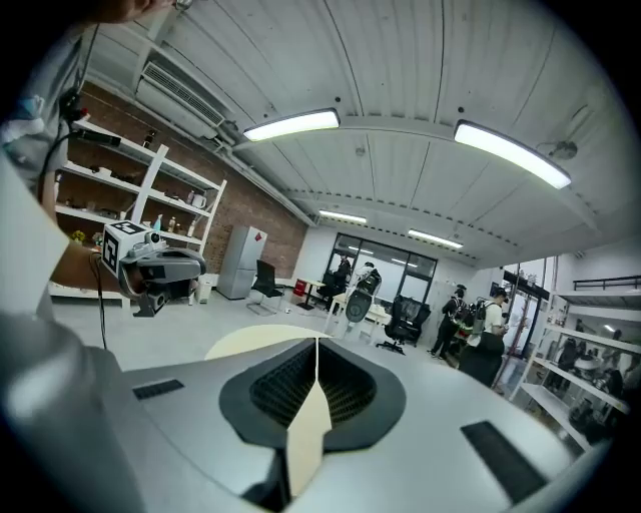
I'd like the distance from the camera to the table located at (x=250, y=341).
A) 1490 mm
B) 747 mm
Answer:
B
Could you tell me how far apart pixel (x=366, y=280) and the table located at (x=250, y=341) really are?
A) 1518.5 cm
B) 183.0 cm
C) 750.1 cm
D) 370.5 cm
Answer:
B
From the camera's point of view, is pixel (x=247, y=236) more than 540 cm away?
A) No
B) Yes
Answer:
A
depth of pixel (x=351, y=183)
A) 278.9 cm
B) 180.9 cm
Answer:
A
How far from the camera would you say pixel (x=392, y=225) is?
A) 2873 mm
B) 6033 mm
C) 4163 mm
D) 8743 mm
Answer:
C
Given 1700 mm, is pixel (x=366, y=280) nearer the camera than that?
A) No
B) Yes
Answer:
A
